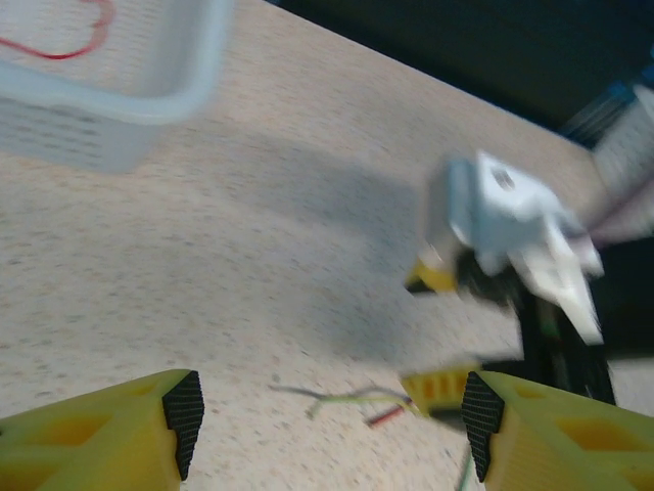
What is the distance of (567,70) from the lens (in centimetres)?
55.3

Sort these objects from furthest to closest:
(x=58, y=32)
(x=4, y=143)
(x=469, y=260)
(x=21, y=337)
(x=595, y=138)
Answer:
1. (x=595, y=138)
2. (x=58, y=32)
3. (x=4, y=143)
4. (x=21, y=337)
5. (x=469, y=260)

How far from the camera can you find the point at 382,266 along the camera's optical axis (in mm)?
333

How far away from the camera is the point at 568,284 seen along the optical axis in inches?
5.87

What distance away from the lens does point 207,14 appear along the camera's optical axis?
0.222 metres

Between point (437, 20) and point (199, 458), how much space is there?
0.523 metres

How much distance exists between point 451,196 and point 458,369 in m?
0.092

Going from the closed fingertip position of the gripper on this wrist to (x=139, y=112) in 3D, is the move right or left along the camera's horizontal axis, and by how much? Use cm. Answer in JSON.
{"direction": "left", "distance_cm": 8.3}

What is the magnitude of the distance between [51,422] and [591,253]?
192mm

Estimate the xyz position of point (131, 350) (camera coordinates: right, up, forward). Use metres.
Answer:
(-0.110, -0.059, 0.222)

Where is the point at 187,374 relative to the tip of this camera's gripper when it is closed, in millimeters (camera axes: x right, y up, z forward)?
(-32, 6, -6)

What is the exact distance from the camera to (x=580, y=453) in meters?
0.058

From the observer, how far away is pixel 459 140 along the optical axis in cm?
48.1

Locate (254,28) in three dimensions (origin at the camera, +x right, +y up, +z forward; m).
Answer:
(-0.074, 0.223, 0.407)

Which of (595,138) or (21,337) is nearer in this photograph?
(21,337)

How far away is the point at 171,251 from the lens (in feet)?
0.849

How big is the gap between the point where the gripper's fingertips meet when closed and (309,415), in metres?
0.172

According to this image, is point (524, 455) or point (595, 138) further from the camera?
point (595, 138)

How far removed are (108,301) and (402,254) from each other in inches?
8.99

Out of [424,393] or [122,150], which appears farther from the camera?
[122,150]

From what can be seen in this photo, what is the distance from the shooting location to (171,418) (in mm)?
79

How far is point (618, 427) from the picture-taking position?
0.216 ft

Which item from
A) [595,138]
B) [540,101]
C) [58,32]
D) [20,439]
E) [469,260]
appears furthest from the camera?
[595,138]

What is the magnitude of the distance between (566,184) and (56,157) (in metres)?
0.592

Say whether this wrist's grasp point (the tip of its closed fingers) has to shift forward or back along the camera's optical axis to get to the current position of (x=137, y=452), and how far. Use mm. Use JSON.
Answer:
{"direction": "back", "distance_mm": 27}

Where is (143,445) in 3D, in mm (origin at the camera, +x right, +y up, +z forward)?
(-32, -34, 68)
